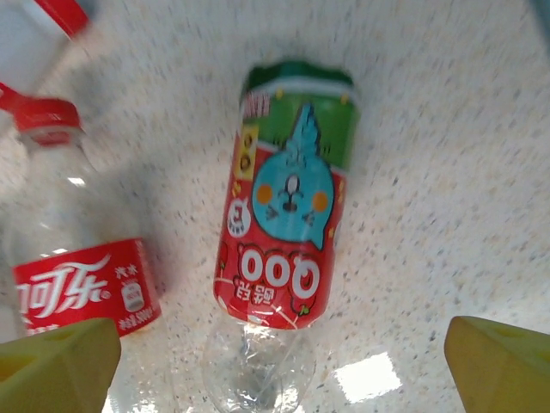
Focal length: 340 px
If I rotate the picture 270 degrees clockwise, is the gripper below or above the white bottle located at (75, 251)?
above
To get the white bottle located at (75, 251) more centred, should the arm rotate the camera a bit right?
no
